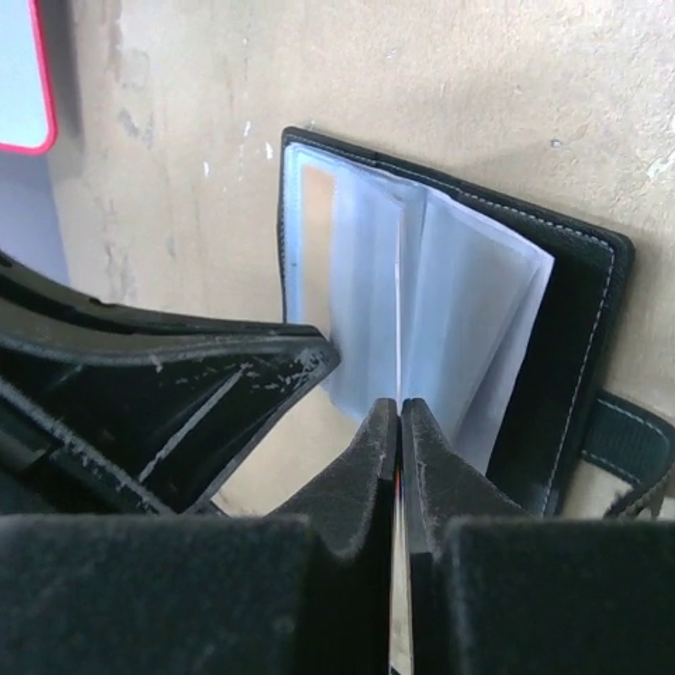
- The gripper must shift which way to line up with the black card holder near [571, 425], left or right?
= right
